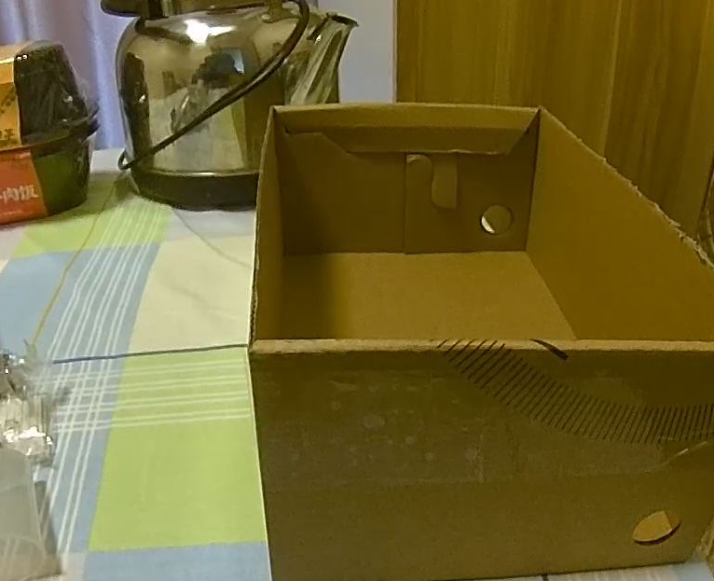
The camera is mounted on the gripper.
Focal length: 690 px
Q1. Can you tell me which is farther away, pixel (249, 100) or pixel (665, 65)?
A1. Pixel (665, 65)

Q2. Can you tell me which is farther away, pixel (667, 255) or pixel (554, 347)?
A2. Pixel (667, 255)

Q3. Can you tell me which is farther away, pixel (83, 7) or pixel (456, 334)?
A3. Pixel (83, 7)

